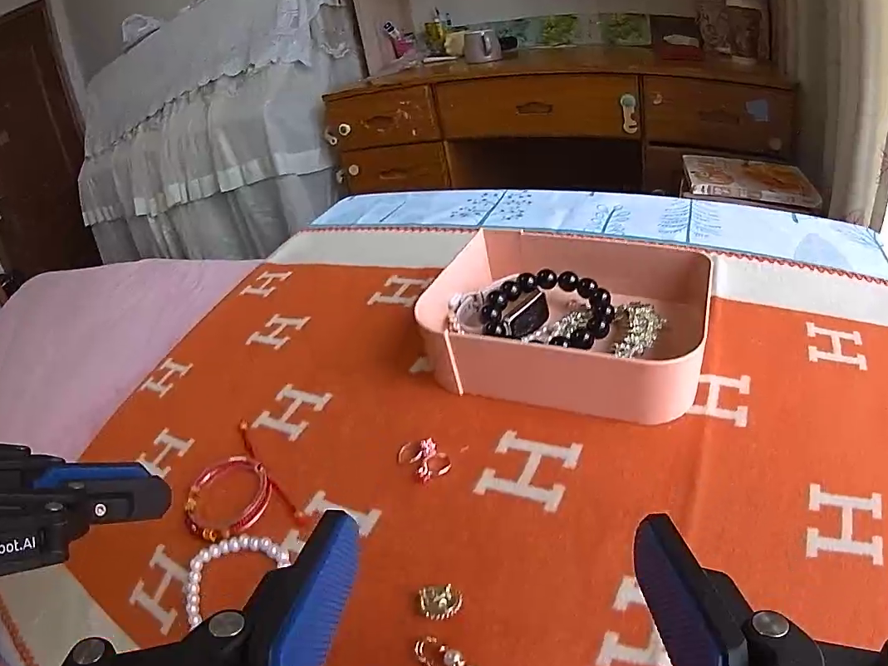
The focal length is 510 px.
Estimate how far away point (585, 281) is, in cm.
34.5
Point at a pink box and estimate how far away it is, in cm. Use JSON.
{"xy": [654, 390], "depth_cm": 25.8}
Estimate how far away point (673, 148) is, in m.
0.971
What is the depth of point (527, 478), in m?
0.264
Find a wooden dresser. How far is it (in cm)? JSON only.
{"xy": [552, 116], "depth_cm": 102.6}
